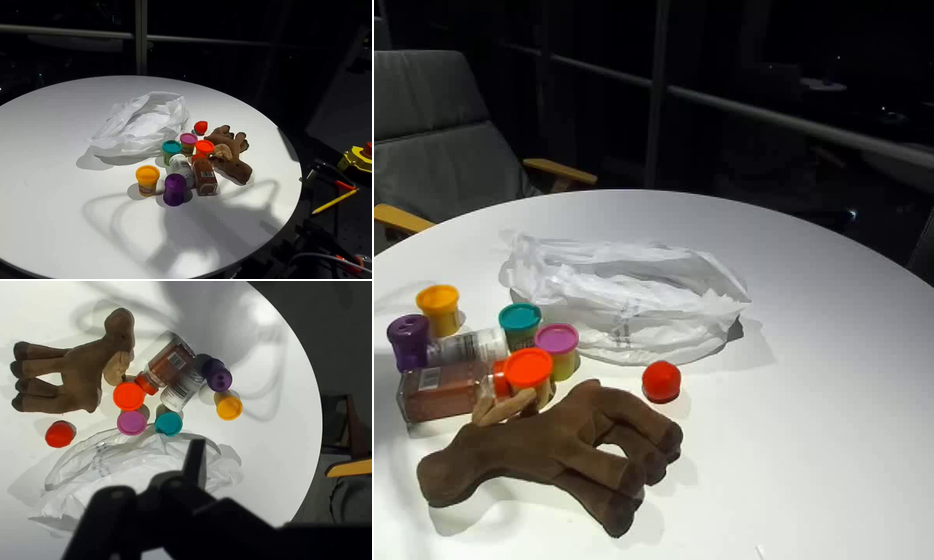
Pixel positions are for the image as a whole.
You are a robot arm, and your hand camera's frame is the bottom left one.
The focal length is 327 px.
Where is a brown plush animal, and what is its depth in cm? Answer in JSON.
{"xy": [84, 377], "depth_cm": 51.6}
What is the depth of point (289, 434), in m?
0.77
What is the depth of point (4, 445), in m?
0.59
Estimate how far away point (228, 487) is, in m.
0.80
